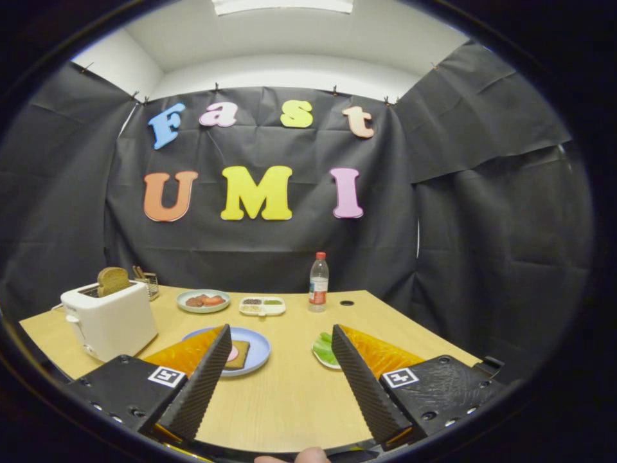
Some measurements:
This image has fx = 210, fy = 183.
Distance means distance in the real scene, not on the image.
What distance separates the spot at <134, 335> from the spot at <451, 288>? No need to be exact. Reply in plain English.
About 1.15m.
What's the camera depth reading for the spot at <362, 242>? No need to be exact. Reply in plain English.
Close to 1.07m.
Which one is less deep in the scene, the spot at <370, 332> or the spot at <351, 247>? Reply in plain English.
The spot at <370, 332> is nearer.
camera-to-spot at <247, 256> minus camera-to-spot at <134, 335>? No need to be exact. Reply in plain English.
About 0.72m further away.
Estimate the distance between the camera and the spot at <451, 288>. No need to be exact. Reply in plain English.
Maybe 0.76m.
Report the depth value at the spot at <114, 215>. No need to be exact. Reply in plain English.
That's 0.76m.
